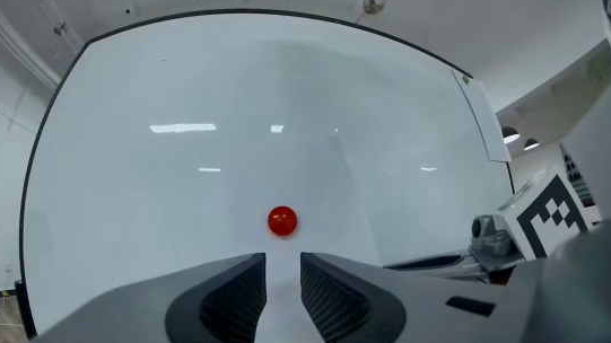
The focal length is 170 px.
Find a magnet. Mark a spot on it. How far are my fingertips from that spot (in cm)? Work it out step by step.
Where the fingertips would meet: pixel (303, 246), depth ~ 11.0 cm
Magnet: pixel (282, 220), depth ~ 16.6 cm
Ahead = object depth - fingertip depth = 16.6 - 11.0 = 5.6 cm
Right of the fingertips ~ -1.7 cm
Down from the fingertips ~ -0.1 cm
Total distance = sqrt(ahead**2 + right**2 + down**2) = sqrt(5.6**2 + (-1.7)**2 + (-0.1)**2) = 5.9 cm
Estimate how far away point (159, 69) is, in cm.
20.4
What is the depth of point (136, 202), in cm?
15.5
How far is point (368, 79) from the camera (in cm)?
25.1
